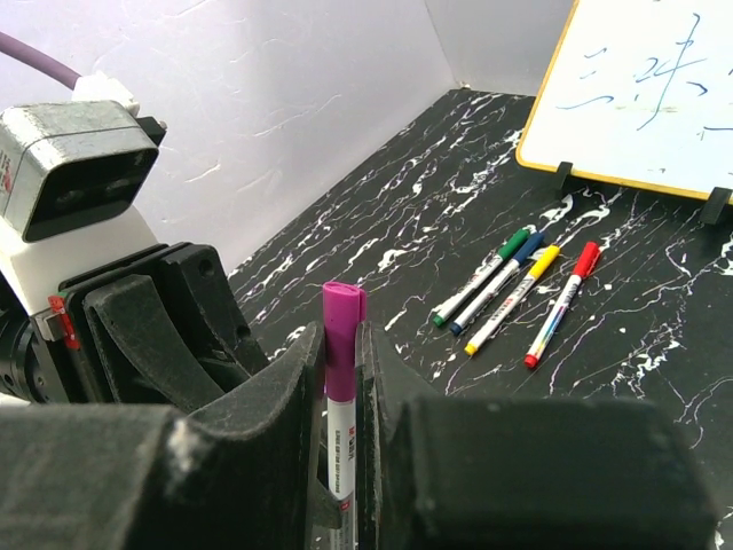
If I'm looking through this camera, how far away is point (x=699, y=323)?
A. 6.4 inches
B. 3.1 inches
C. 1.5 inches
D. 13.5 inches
D
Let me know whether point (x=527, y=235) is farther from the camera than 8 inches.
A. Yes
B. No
A
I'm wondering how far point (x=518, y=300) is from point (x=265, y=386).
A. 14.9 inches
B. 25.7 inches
A
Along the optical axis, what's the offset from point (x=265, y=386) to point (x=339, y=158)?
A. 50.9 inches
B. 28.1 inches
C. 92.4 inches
B
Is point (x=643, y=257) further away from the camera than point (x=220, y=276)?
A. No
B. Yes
B
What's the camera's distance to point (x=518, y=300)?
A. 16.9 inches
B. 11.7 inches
A
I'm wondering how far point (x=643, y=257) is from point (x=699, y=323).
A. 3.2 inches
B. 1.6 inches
A
